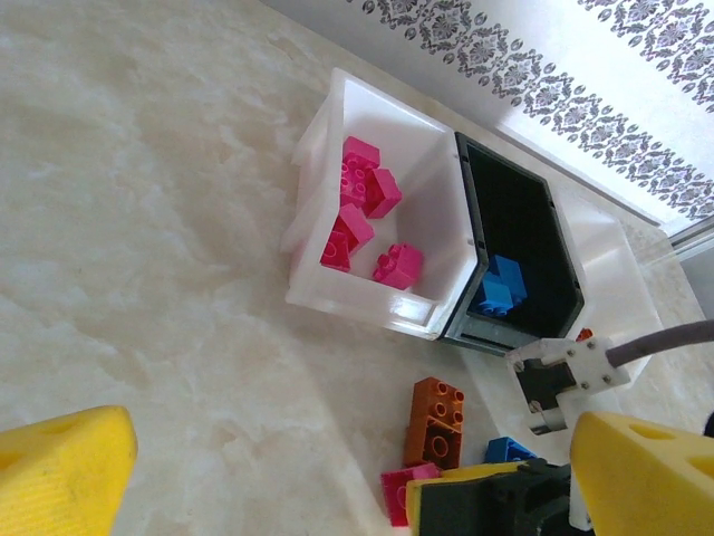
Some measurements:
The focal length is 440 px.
Camera-wise, pixel (234, 507) or pixel (56, 95), which is closer? Answer: Pixel (234, 507).
how far pixel (234, 507) from pixel (595, 44) Answer: ~61.5 cm.
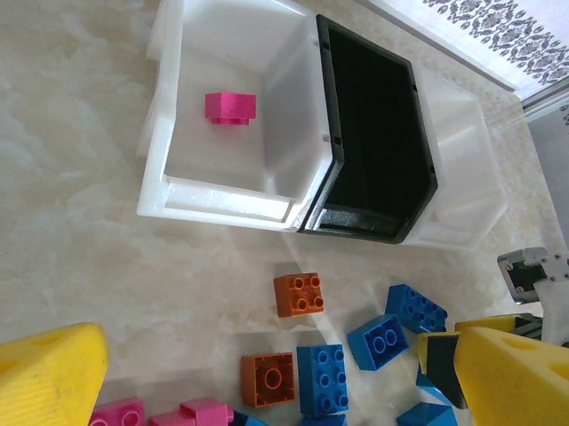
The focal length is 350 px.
Camera-wise, pixel (253, 164) or pixel (93, 339), which is closer? Answer: Pixel (93, 339).
how far pixel (93, 339) from pixel (252, 138) Answer: ~25.1 cm.
